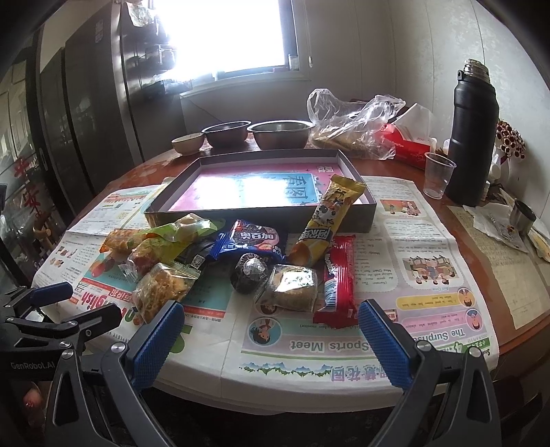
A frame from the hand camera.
Query: Would you say pixel (305, 270) sits under 4 in away from the camera?
A) No B) Yes
Result: A
Query: What is the distance between the camera and pixel (139, 351)?
A) 0.7 in B) 2.5 in C) 1.3 in
Result: B
Query: What depth would a depth sensor at the camera report for pixel (228, 140)?
A) 10.8 in B) 23.1 in C) 5.0 in
Result: B
Query: Identify the one closer to the camera: pixel (146, 82) or pixel (446, 252).
A) pixel (146, 82) B) pixel (446, 252)
Result: B
Query: Is the distance from the camera to pixel (305, 258) smaller than the distance from the camera to pixel (300, 217)?
A) No B) Yes
Result: B
Query: How far does pixel (305, 258) sit from pixel (228, 140)?
A) 14.9 in B) 21.1 in
Result: B
